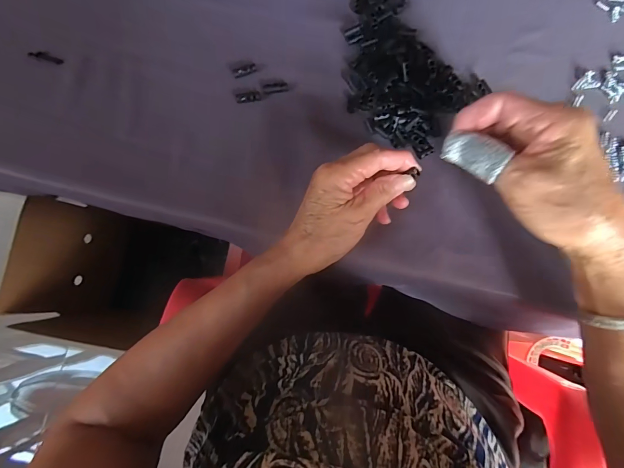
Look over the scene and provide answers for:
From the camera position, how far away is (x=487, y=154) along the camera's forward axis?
225 millimetres

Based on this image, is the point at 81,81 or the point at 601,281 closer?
the point at 601,281

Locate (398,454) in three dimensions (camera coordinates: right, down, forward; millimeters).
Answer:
(64, 163, 247)

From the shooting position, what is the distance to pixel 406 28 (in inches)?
13.64

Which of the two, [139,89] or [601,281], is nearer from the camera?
[601,281]

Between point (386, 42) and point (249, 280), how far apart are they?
276 mm

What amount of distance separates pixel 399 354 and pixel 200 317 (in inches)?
7.84

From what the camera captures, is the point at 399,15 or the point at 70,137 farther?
the point at 70,137

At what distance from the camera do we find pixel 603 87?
32.5 centimetres

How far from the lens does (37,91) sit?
384 millimetres

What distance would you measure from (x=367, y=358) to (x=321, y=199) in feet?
0.543

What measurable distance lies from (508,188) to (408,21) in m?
0.233

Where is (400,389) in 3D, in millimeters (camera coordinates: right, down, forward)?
(78, 136, 294)

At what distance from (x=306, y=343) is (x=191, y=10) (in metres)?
0.379

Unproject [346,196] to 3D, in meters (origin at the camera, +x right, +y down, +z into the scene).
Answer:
(0.028, -0.030, 0.267)

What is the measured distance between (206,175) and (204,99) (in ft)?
0.261

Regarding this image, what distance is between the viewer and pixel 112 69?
35.9 centimetres

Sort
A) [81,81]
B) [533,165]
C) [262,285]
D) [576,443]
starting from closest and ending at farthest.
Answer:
[533,165], [262,285], [576,443], [81,81]

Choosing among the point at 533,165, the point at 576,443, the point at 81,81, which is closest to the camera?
the point at 533,165

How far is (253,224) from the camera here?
1.143ft

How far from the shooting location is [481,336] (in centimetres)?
39.2

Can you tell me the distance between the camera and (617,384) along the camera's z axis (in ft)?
0.768

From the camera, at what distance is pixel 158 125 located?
355 millimetres
